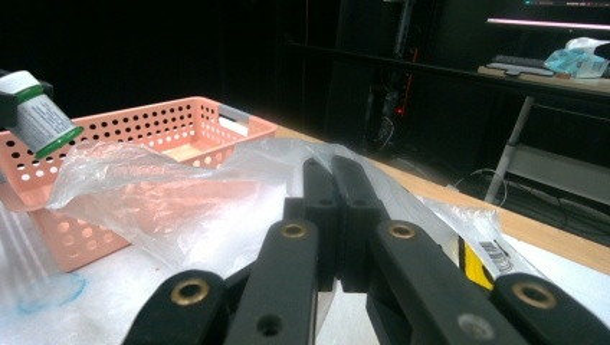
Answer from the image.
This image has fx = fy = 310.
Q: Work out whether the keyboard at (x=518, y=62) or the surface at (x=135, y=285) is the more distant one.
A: keyboard at (x=518, y=62)
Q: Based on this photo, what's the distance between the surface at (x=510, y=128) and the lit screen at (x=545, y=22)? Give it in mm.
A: 451
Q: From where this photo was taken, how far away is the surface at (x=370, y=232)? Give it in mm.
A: 80
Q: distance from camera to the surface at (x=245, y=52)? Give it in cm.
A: 144.3
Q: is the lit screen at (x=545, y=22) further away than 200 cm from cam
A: No.
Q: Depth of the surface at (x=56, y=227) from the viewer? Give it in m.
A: 0.270
